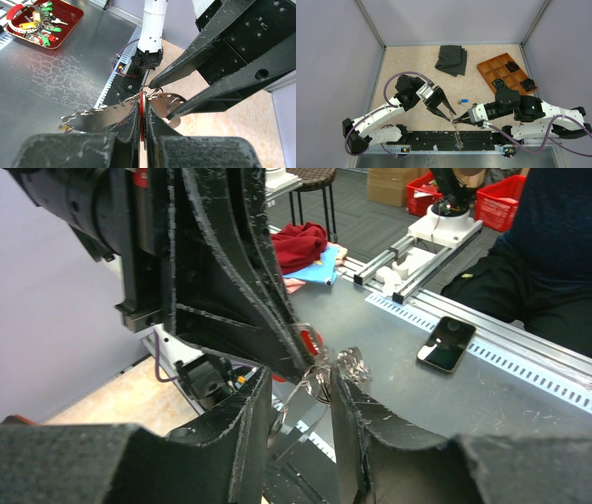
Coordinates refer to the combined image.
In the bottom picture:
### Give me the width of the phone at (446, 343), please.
0.070 metres

